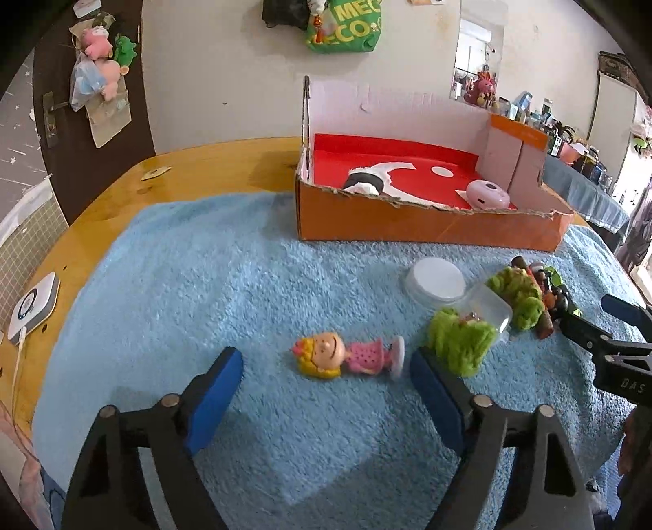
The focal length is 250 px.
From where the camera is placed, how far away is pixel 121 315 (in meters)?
0.125

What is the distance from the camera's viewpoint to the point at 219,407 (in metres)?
0.079

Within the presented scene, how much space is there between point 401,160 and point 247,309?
0.955 ft

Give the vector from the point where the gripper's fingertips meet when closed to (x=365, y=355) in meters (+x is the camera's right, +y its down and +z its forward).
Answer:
(0.017, -0.003, -0.024)

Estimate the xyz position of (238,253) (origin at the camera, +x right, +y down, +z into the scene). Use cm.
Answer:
(-6.1, -2.0, 16.5)

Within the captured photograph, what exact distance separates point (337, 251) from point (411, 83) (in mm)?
1317

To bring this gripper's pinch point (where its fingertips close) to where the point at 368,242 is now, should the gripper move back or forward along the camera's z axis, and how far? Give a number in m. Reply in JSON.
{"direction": "forward", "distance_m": 0.047}

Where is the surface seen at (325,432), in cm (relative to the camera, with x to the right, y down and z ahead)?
(-0.1, 6.3, 9.3)

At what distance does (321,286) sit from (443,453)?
112mm

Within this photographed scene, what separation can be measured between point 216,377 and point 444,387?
8.3 centimetres

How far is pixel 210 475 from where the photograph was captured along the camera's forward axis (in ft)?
0.244

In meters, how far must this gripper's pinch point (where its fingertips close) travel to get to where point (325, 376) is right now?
0.026

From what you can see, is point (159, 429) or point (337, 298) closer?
point (159, 429)

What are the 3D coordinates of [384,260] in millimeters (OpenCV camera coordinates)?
(39, -15, 165)

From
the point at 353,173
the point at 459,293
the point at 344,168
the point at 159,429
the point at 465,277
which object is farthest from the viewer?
the point at 344,168

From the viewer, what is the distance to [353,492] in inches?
2.92

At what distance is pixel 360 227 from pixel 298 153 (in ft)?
0.770

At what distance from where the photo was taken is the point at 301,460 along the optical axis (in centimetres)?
8.3

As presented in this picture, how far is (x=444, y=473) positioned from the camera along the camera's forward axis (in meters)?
0.076

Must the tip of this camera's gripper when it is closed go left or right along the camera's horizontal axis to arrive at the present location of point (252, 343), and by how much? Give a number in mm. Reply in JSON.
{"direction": "left", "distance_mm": 37}

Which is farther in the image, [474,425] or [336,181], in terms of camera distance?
[336,181]

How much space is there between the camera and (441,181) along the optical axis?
0.270m

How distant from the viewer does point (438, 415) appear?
76 mm

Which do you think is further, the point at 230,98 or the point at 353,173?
the point at 230,98

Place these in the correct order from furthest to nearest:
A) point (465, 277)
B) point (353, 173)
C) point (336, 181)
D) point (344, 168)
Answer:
point (344, 168), point (336, 181), point (353, 173), point (465, 277)

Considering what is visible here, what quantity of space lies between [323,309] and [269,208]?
0.375ft

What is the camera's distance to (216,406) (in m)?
0.078
